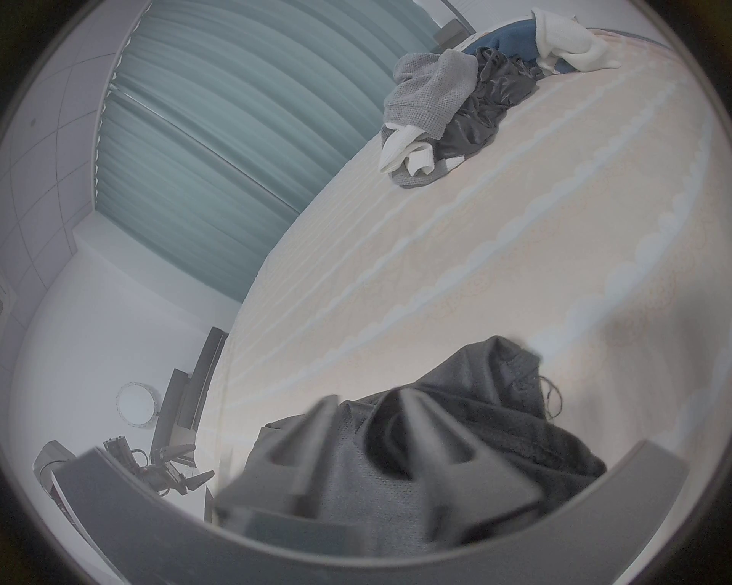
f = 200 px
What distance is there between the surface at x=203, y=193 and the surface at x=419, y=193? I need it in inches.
They're about 78 in apart.
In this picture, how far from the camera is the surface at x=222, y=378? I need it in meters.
That's 0.63 m.
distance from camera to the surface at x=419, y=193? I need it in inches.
Its depth is about 9 in.
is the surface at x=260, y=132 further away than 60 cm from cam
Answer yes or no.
yes
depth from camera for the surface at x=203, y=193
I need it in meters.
I'd say 1.30 m.
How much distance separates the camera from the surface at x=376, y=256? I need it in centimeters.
Estimated at 24 cm.
